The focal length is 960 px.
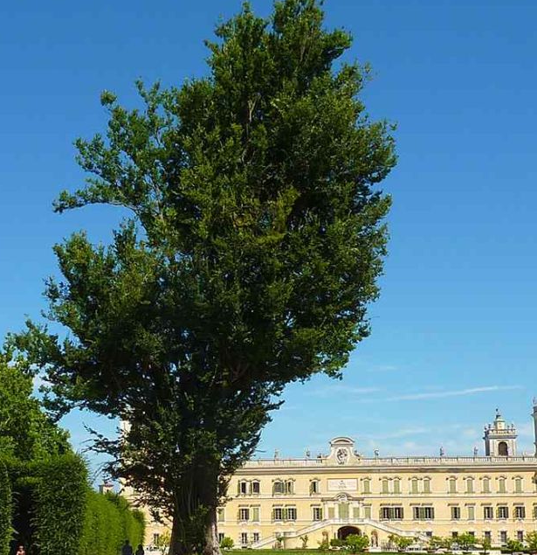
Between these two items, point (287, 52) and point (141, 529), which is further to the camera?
point (141, 529)

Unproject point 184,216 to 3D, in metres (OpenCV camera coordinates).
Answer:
(-2.32, -1.70, 26.62)

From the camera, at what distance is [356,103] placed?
2724 cm

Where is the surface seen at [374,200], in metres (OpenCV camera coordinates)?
(2.99, -2.17, 27.27)

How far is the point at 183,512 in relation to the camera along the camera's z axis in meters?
27.0

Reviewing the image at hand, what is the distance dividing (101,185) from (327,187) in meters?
6.45

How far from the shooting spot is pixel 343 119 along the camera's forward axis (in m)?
26.0

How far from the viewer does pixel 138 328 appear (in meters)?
25.2

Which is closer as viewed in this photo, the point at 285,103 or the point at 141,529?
the point at 285,103

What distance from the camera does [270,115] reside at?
26879 mm

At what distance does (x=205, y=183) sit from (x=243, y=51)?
456cm

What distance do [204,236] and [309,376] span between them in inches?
194

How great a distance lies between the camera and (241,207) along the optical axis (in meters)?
25.4

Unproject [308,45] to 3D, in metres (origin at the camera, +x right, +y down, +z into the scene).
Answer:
(1.14, -6.56, 27.35)

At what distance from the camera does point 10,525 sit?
117ft

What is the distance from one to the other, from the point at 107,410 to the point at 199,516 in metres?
3.88

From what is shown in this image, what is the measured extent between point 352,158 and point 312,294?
158 inches

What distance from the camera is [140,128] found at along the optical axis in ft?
90.4

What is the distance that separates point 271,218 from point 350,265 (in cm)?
243

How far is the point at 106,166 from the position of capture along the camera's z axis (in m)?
27.5
